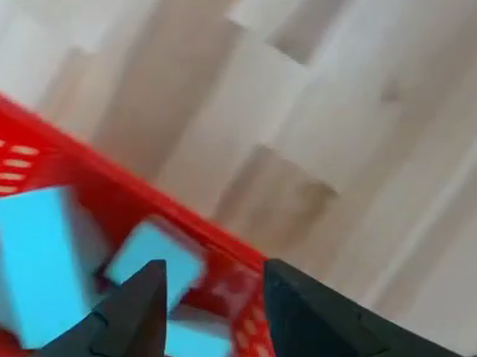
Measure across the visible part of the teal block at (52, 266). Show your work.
True span ≈ 4.0 cm
Opposite edges: (4, 274), (103, 258)
Apparent span = √((103 − 4)² + (274 − 258)²) = 100 px
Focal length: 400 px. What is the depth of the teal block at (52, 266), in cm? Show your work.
Depth = focal length × true span / apparent span = 400 × 4.0 / 100 = 16.0 cm
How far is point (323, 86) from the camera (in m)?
0.182
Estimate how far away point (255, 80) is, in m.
0.185
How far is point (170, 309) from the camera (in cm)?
16.3
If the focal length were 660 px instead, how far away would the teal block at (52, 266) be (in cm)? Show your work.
Depth = focal length × true span / apparent span = 660 × 4.0 / 100 = 26.4 cm
